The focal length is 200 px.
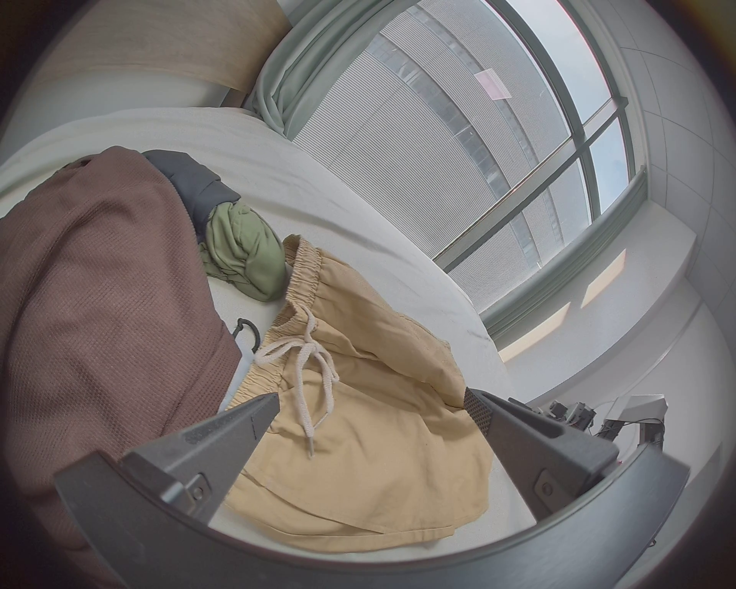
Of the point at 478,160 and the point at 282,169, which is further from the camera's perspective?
the point at 478,160

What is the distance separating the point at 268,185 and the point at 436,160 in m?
1.099

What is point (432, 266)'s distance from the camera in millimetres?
1168

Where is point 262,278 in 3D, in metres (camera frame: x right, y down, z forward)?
(-0.116, -0.018, 0.205)

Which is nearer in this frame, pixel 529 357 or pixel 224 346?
pixel 224 346

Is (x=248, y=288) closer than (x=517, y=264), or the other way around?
(x=248, y=288)

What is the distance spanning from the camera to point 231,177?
0.286m

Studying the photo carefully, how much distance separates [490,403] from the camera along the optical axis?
0.236 feet

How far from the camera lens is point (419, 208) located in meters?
1.250

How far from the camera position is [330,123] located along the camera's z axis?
860 millimetres

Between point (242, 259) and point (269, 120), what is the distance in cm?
94.8

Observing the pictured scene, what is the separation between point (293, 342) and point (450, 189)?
1.389 metres

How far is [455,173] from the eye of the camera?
3.586 ft

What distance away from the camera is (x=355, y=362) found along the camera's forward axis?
0.229m

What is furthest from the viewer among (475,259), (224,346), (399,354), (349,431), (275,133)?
(475,259)

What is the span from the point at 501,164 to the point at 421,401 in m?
1.557

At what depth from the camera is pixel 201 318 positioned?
0.128 meters

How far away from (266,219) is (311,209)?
15.9 centimetres

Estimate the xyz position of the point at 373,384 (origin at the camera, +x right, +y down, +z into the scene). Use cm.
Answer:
(0.7, 11.1, 23.4)

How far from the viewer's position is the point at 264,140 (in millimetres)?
544

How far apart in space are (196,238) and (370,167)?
115.4 cm

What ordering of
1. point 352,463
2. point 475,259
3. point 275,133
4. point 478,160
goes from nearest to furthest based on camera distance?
point 352,463 < point 275,133 < point 478,160 < point 475,259

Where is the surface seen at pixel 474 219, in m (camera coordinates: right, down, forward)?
(0.797, -0.557, 1.319)
